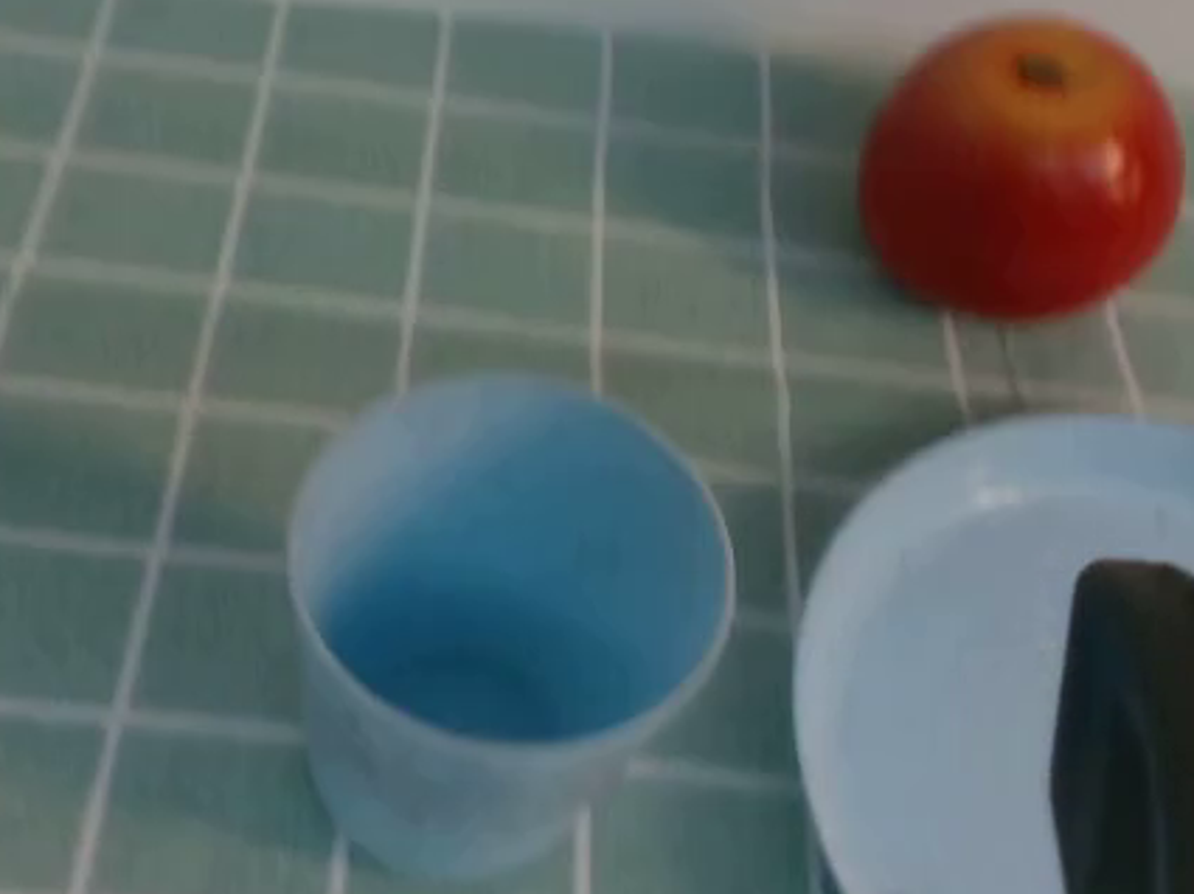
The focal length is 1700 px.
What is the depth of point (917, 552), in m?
0.405
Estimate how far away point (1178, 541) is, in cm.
42.0
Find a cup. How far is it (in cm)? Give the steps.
Location: (512, 614)
Edge pixels: (489, 374), (540, 852)
Size in pixels = √((540 − 489)² + (852 − 374)²) = 481 px
Real size ≈ 9.2 cm
Distance = focal length × real size ÷ size in pixels = 1700 × 9.2 ÷ 481 = 32.5 cm
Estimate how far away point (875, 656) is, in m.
0.385
